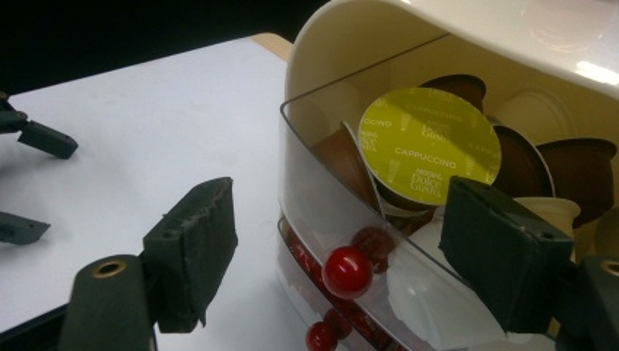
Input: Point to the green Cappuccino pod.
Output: (x=432, y=145)
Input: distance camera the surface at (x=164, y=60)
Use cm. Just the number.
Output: 44.8
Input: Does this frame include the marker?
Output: nope
